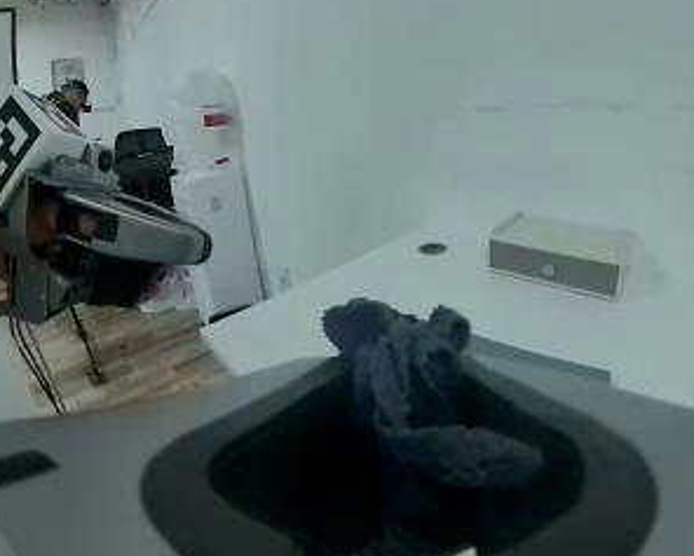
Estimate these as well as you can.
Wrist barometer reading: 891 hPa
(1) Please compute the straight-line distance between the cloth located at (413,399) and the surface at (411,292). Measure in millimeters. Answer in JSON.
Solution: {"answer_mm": 555}
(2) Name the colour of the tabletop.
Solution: The tabletop is white.
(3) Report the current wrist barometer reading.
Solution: 891 hPa
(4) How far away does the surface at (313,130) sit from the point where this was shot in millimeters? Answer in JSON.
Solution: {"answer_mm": 1155}
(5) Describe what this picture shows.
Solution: A gripper holds a crumpled dark blue cloth near a white table with a shallow box on it, while another robotic device and a person are visible at the left of the room.
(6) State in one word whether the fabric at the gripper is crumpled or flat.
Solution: Crumpled
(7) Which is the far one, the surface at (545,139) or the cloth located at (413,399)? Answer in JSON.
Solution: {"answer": "surface at (545,139)"}
